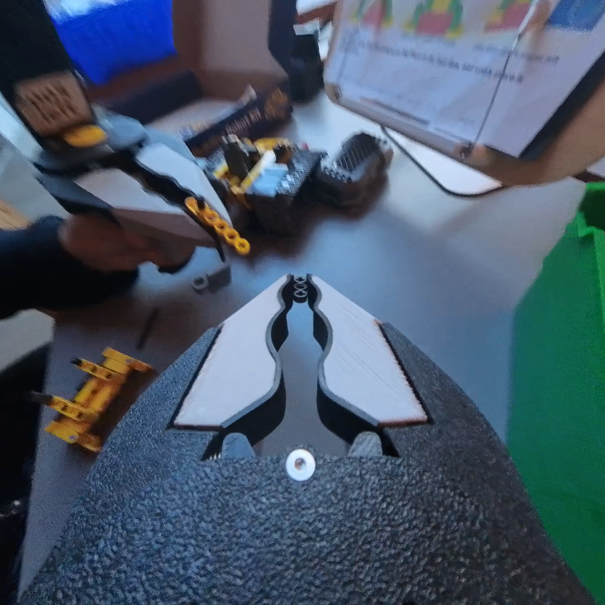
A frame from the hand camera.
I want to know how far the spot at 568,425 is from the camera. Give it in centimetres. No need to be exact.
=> About 10 cm from the camera.
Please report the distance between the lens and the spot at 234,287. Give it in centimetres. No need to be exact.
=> Depth: 28 cm.
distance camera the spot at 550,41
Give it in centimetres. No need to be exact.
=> Somewhere near 17 cm.
